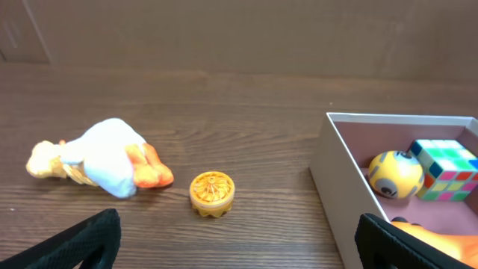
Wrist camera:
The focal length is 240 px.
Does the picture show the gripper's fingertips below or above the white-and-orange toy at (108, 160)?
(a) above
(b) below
(b) below
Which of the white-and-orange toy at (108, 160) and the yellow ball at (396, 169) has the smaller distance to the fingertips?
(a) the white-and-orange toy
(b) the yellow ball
(a) the white-and-orange toy
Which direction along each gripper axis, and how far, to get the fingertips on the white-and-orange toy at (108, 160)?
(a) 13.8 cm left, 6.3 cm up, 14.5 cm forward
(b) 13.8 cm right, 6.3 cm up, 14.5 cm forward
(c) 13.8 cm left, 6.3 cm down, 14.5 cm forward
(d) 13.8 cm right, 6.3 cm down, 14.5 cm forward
(c) 13.8 cm left, 6.3 cm down, 14.5 cm forward
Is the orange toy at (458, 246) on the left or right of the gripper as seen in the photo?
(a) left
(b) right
(b) right
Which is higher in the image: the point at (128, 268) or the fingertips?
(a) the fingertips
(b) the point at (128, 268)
(a) the fingertips
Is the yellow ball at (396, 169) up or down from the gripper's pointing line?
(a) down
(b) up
(a) down
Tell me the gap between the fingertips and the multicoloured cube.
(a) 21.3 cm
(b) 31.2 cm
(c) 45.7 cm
(b) 31.2 cm
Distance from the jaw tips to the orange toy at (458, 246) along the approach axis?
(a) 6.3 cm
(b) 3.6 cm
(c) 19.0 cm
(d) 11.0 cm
(a) 6.3 cm
